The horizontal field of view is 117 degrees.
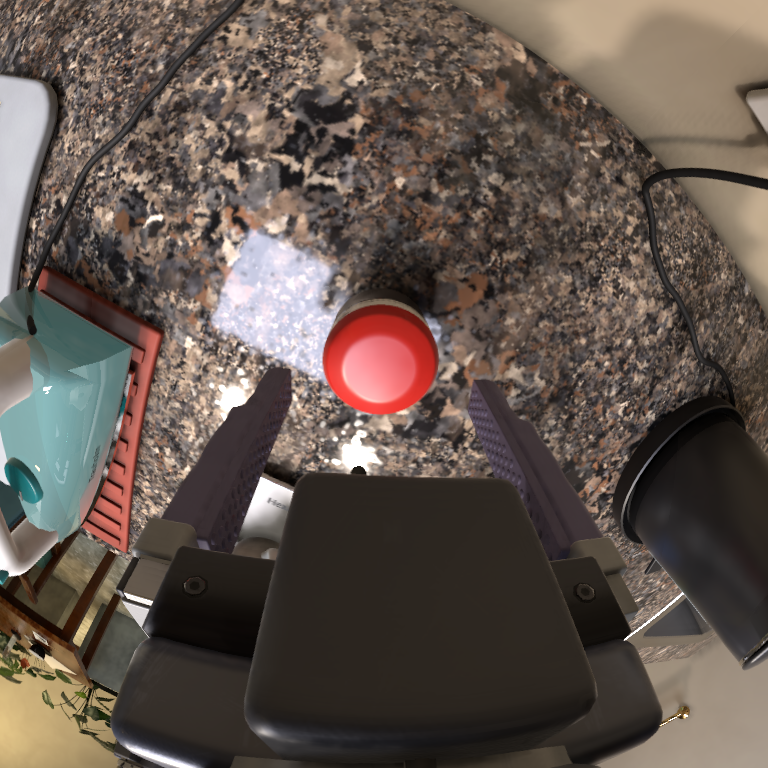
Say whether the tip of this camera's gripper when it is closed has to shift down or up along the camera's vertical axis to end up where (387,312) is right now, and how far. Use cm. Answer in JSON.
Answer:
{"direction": "up", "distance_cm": 3.8}

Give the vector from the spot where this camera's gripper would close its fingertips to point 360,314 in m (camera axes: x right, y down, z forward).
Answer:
(-0.011, -0.037, 0.015)

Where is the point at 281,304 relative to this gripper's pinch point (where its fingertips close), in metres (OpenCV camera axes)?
(-0.066, -0.055, 0.068)

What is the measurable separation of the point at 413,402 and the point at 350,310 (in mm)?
59

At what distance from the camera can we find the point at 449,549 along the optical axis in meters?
0.038

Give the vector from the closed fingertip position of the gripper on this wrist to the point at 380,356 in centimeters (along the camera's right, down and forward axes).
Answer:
(-0.1, -1.6, 1.8)

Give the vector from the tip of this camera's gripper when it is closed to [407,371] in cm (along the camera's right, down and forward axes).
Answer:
(1.3, -0.9, 2.2)

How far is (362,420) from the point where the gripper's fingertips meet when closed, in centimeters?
10.9

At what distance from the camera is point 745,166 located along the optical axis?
0.120 meters

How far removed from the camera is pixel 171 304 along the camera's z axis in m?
0.233

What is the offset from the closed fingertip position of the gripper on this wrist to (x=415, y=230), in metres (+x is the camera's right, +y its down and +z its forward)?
(0.020, -0.097, 0.050)

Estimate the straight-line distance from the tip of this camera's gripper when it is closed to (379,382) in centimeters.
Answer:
2.4

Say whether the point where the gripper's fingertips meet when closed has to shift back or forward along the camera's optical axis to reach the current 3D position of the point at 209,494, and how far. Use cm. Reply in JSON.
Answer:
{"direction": "back", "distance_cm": 8.4}

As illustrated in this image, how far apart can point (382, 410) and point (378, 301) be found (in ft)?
0.191

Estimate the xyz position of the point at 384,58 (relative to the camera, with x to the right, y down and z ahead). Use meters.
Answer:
(0.000, -0.198, 0.170)

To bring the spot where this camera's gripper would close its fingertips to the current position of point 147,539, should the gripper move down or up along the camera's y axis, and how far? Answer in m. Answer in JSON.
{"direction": "down", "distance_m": 0.031}

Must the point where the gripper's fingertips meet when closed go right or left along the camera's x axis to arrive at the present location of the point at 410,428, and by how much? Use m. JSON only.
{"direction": "right", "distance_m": 0.021}

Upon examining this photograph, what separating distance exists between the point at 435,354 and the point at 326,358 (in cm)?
5.6

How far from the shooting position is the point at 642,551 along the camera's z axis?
0.366 m

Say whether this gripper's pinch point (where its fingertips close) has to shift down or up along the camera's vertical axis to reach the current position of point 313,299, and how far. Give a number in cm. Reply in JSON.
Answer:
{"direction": "up", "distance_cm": 5.7}
